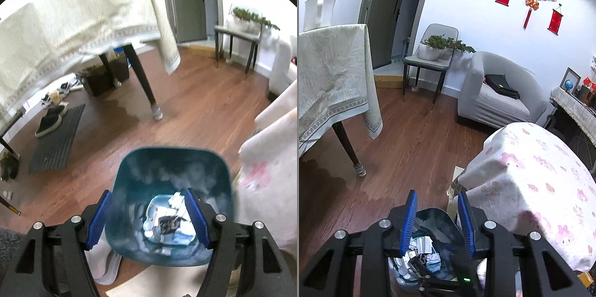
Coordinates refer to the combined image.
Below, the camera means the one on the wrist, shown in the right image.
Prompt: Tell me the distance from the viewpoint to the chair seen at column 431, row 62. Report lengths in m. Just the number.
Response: 1.206

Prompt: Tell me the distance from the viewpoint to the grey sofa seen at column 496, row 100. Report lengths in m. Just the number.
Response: 1.118

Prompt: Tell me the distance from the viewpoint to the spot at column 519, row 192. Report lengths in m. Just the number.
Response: 0.258

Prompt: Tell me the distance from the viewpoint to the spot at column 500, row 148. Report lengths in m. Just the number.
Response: 0.350

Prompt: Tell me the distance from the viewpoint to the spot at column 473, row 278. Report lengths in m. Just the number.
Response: 0.110

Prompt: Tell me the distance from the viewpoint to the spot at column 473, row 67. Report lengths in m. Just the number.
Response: 0.995

